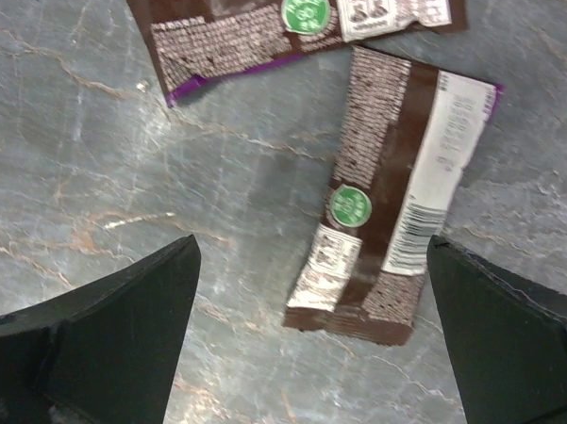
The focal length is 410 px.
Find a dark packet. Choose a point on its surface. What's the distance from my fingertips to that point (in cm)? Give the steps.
Where the fingertips would meet: pixel (312, 245), depth ≈ 15.0 cm
Dark packet: pixel (420, 108), depth ≈ 15.4 cm
Forward = object depth − fingertip depth = 15.4 − 15.0 = 0.4 cm
Right of the fingertips ≈ 4.1 cm
Down from the fingertips ≈ -5.1 cm
Distance = √(forward² + right² + down²) = √(0.4² + 4.1² + (-5.1)²) = 6.6 cm
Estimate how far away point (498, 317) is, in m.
0.092
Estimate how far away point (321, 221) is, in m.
0.173
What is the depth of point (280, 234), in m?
0.186
